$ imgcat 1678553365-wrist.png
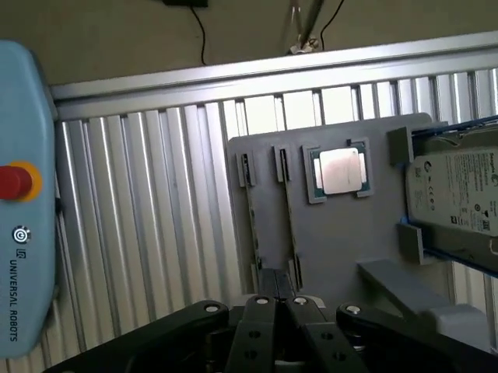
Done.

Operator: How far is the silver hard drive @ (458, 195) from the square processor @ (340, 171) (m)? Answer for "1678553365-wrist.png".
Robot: The Euclidean distance from the silver hard drive @ (458, 195) to the square processor @ (340, 171) measures 0.098 m.
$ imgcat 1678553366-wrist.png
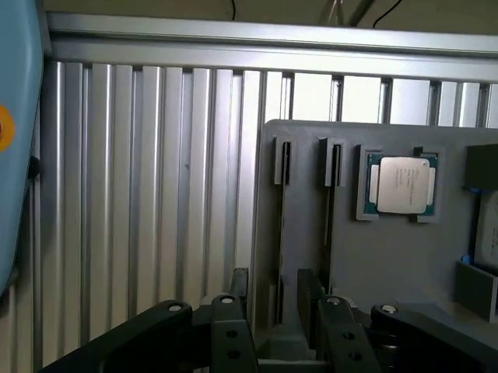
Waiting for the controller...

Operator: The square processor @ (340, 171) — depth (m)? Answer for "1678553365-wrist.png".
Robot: From where the picture was taken, the square processor @ (340, 171) is about 0.294 m away.
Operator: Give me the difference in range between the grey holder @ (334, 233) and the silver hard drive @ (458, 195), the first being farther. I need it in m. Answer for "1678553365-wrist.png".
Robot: The extra depth of the grey holder @ (334, 233) over the silver hard drive @ (458, 195) is 0.082 m.
